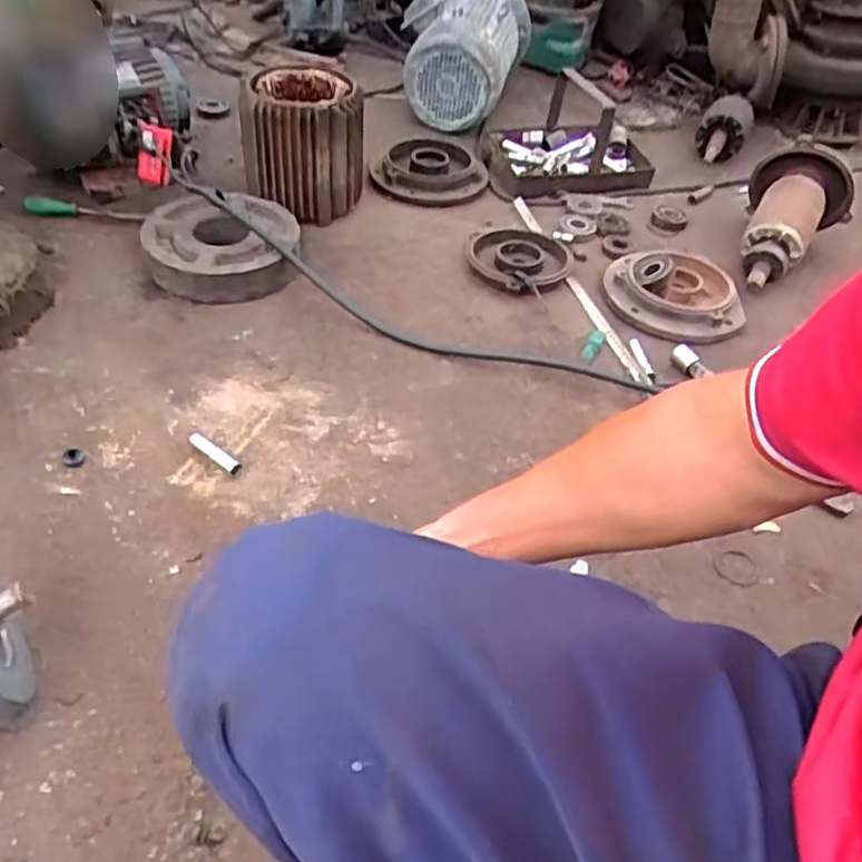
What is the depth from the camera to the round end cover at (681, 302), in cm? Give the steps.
Edge pixels: (603, 293), (741, 303)
Actual size across the view ≈ 22.7 cm
Size in the image = √((741 − 603)² + (303 − 293)²) = 138 px
Focal length ≈ 750 px
Distance from the camera = focal length × actual size ÷ size in the image = 750 × 22.7 ÷ 138 = 123.4 cm
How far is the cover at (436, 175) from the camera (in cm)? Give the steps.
Edge pixels: (369, 171), (487, 171)
Actual size across the view ≈ 22.8 cm
Size in the image = 487 − 369 = 118 px
Distance from the camera = focal length × actual size ÷ size in the image = 750 × 22.8 ÷ 118 = 144.9 cm
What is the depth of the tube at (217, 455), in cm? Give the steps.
Edge pixels: (189, 434), (238, 470)
Actual size across the view ≈ 7.7 cm
Size in the image = √((238 − 189)² + (470 − 434)²) = 61 px
Distance from the camera = focal length × actual size ÷ size in the image = 750 × 7.7 ÷ 61 = 94.7 cm
